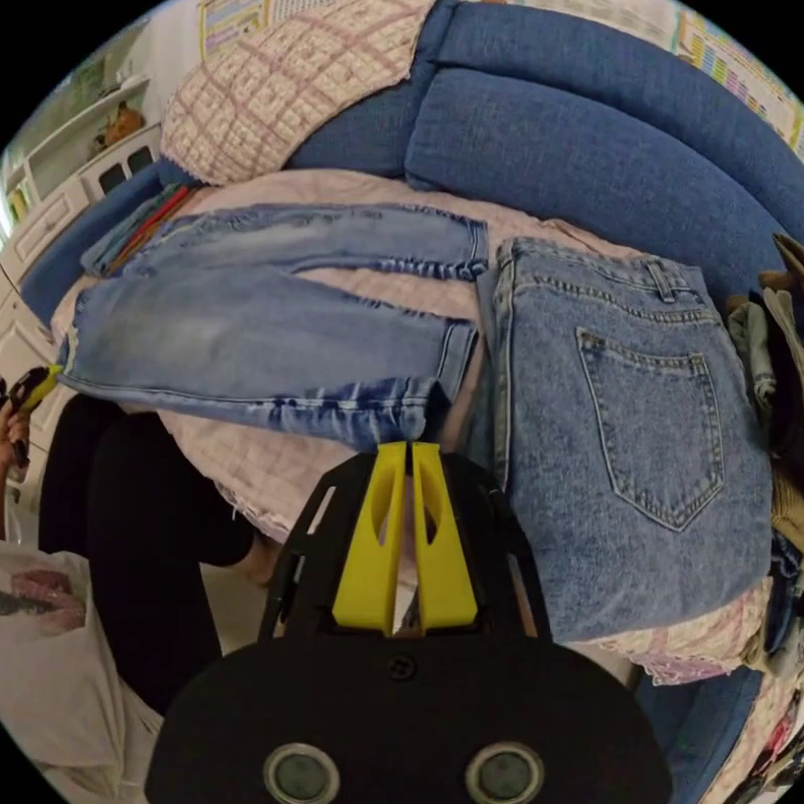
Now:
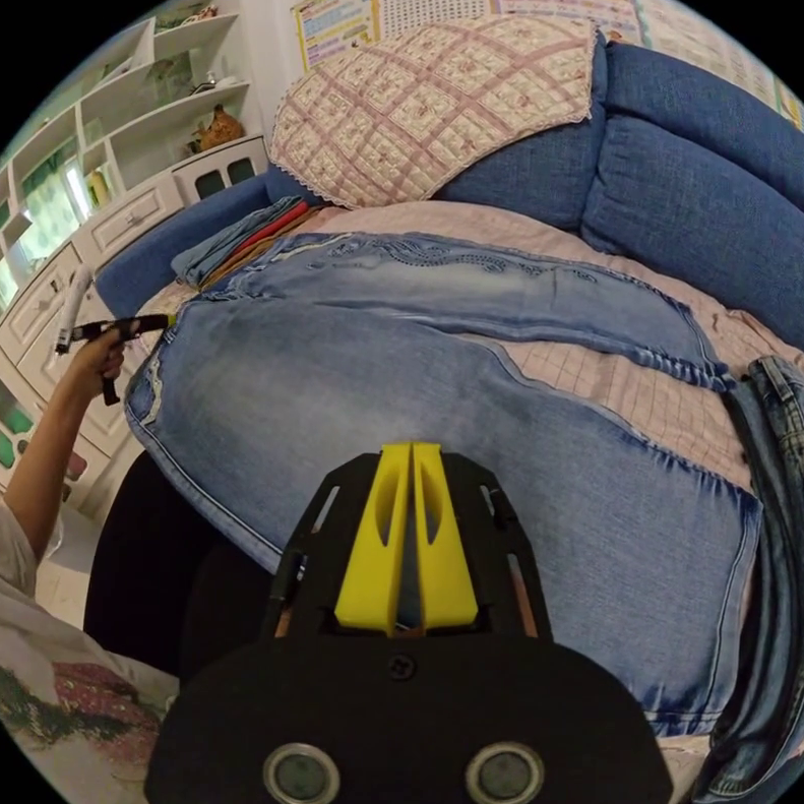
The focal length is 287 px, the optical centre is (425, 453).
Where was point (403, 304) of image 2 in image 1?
[223, 266]
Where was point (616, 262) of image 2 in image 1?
[424, 197]
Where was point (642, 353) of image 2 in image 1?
[387, 262]
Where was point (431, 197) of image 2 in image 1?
[281, 168]
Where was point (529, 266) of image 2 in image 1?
[331, 215]
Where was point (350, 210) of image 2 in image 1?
[221, 188]
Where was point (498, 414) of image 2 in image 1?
[251, 322]
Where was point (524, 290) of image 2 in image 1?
[314, 236]
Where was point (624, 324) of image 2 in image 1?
[384, 244]
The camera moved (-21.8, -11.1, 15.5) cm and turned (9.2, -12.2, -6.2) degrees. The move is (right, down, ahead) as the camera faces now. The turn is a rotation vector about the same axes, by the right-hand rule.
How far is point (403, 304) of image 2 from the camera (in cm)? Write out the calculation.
Match in image 1: (223, 266)
Lens distortion: too large to triangulate
Estimated depth ~ 36.7 cm
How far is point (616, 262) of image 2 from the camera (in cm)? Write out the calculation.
Match in image 1: (424, 197)
Lens distortion: too large to triangulate
Estimated depth ~ 43.5 cm
